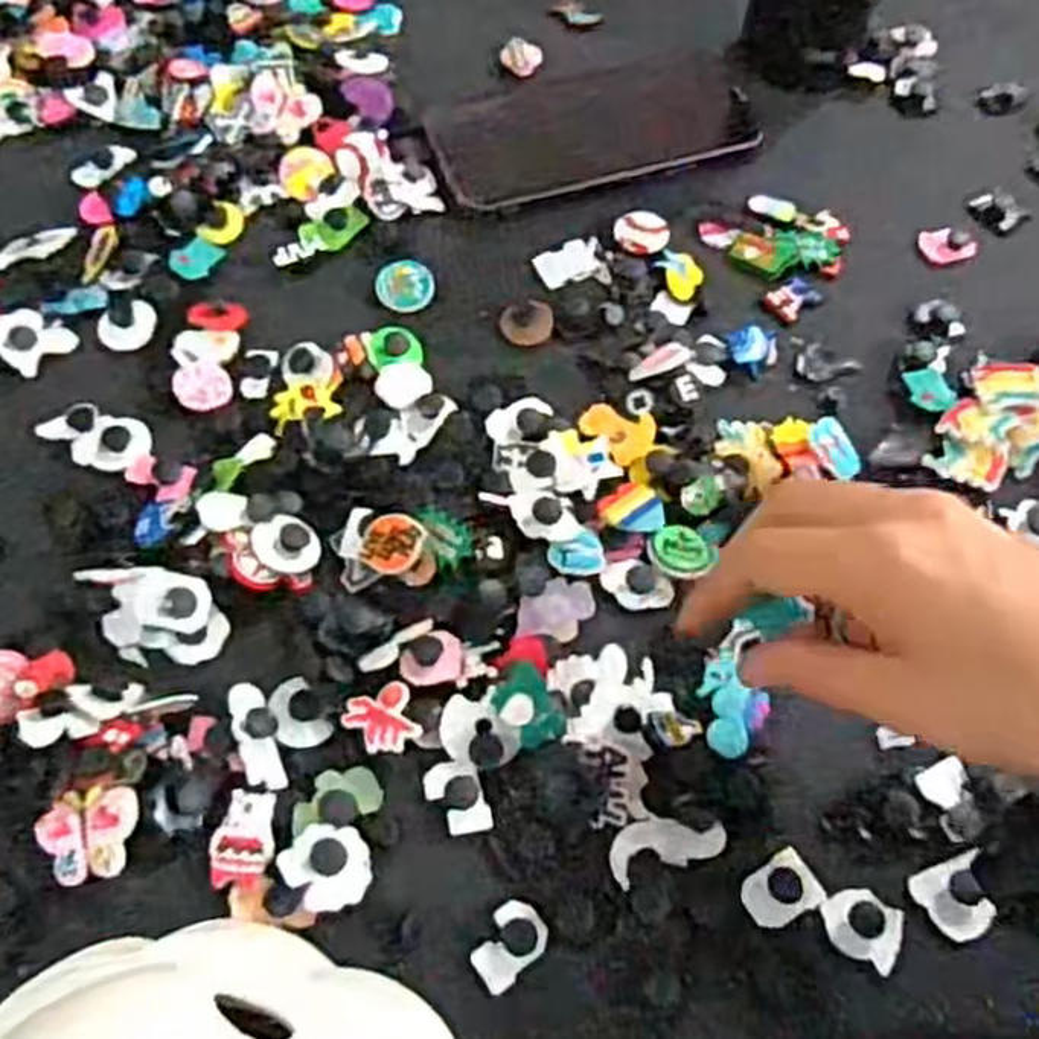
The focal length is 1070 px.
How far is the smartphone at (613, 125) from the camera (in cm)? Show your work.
Opposite edges: (436, 161), (744, 89)
Physical size across the line of sight ~ 16.4 cm
Apparent size = sqrt((744 - 436)**2 + (161 - 89)**2) = 316 px
Distance from the camera = focal length * physical size / apparent size = 1070 * 16.4 / 316 = 55.5 cm
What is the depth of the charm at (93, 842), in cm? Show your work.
Opposite edges: (33, 828), (136, 828)
Physical size across the line of sight ~ 3.3 cm
Apparent size = 136 - 33 = 103 px
Distance from the camera = focal length * physical size / apparent size = 1070 * 3.3 / 103 = 34.3 cm
